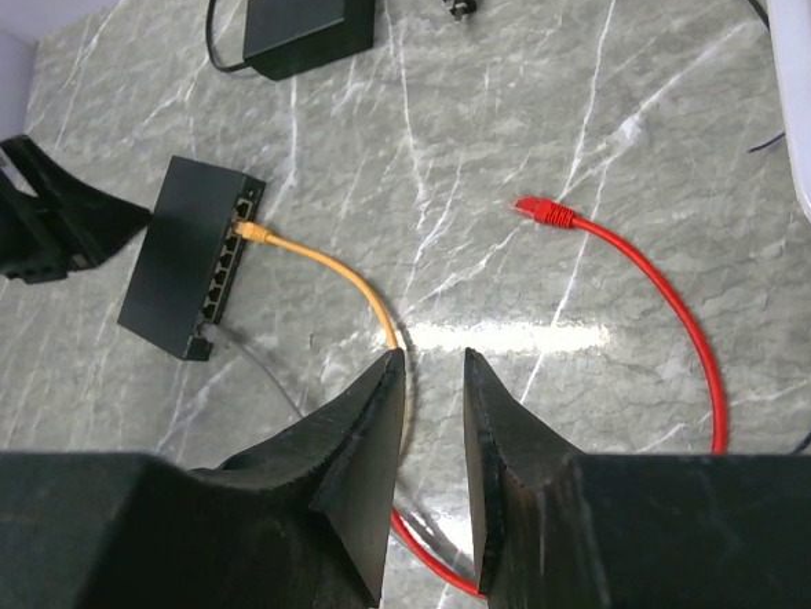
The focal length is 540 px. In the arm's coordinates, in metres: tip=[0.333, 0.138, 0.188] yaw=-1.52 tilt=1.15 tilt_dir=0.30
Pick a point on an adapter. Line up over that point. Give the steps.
Adapter: pixel (307, 24)
Where the gripper would land: (598, 388)
Offset right in the image ≈ -0.191 m
Offset up in the image ≈ 0.270 m
Image right, in the arm's axes = (cos(yaw), sin(yaw)) = (cos(-1.52), sin(-1.52)) = (0.051, -0.999)
Image up, in the arm's axes = (-sin(yaw), cos(yaw)) = (0.999, 0.051)
Move = offset right × image right + offset up × image up = -0.191 × (0.051, -0.999) + 0.270 × (0.999, 0.051) = (0.260, 0.205) m
Target = tip + move = (0.333, 0.138) + (0.260, 0.205) = (0.593, 0.343) m
Distance to move = √(0.260² + 0.205²) = 0.331 m
Lined up before moving (within 0.02 m)? 0.331 ≥ 0.02, so no
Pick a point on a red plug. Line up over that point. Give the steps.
Red plug: pixel (545, 211)
Where the gripper would land: (598, 388)
Offset right in the image ≈ -0.024 m
Offset up in the image ≈ 0.105 m
Image right, in the arm's axes = (cos(yaw), sin(yaw)) = (cos(-1.52), sin(-1.52)) = (0.051, -0.999)
Image up, in the arm's axes = (-sin(yaw), cos(yaw)) = (0.999, 0.051)
Move = offset right × image right + offset up × image up = -0.024 × (0.051, -0.999) + 0.105 × (0.999, 0.051) = (0.104, 0.029) m
Target = tip + move = (0.333, 0.138) + (0.104, 0.029) = (0.437, 0.167) m
Distance to move = √(0.104² + 0.029²) = 0.108 m
Lined up before moving (within 0.02 m)? 0.108 ≥ 0.02, so no
